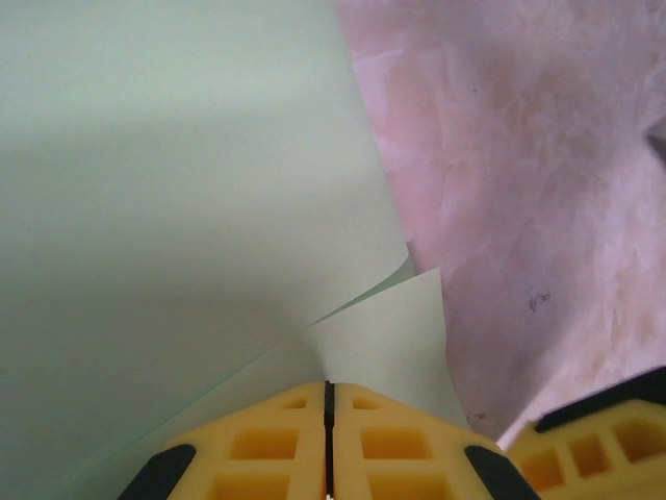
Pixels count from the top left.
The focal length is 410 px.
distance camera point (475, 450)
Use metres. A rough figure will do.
0.06 metres.
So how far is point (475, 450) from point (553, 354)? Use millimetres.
119 millimetres.
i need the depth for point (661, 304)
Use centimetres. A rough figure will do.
23 centimetres.
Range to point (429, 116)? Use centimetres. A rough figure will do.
11 centimetres.
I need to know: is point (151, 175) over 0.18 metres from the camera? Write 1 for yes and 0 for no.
0
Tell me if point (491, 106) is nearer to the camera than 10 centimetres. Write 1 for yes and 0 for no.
0
